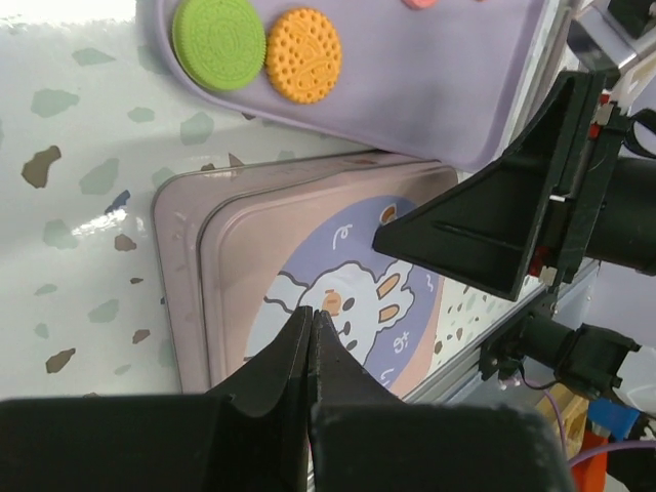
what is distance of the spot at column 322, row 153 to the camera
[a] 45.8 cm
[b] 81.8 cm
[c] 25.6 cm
c
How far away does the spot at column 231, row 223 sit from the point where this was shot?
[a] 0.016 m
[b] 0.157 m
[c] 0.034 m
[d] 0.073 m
b
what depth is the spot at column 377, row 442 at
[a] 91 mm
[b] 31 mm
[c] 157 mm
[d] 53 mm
b
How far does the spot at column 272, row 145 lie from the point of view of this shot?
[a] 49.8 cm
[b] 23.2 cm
b
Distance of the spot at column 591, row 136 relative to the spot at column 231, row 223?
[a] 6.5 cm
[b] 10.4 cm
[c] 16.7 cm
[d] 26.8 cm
c
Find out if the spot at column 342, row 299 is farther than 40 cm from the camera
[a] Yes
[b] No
b
